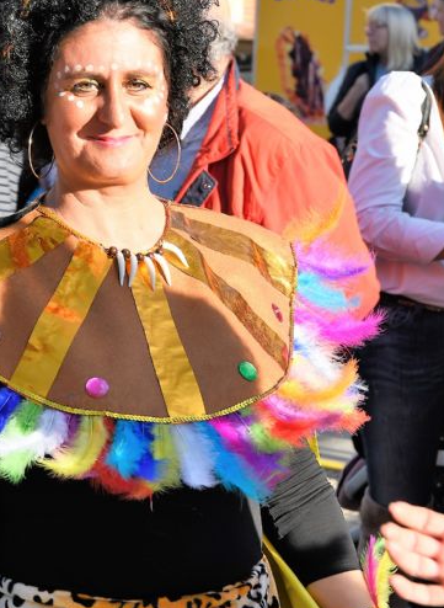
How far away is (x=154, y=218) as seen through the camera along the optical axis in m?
2.50

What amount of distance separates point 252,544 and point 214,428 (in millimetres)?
207

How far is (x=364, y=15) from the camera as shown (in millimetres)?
11678

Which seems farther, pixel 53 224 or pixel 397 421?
pixel 397 421

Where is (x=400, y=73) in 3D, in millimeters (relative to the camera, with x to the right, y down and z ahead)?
(470, -609, 4155)

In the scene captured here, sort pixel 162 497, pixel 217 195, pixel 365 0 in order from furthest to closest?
pixel 365 0
pixel 217 195
pixel 162 497

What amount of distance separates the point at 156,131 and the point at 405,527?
761 millimetres

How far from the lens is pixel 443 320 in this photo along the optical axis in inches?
161

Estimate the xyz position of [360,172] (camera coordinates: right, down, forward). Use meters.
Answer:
(0.37, -0.35, 4.17)

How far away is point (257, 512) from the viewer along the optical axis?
246cm

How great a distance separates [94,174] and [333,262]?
1.60 feet

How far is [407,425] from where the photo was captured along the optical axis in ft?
13.5

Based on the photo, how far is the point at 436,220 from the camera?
411cm

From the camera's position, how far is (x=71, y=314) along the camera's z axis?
2332 millimetres

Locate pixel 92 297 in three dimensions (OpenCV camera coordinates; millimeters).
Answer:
(-196, -10, 2354)

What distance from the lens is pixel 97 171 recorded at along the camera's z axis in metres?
2.38

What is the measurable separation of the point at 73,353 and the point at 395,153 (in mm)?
1947

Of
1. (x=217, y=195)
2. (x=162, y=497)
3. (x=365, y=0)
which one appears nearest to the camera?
(x=162, y=497)

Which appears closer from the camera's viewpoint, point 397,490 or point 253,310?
point 253,310

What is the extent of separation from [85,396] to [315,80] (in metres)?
9.60

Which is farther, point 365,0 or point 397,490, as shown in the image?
point 365,0

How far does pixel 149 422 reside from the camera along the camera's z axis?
2.29m

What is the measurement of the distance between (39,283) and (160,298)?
0.19 meters
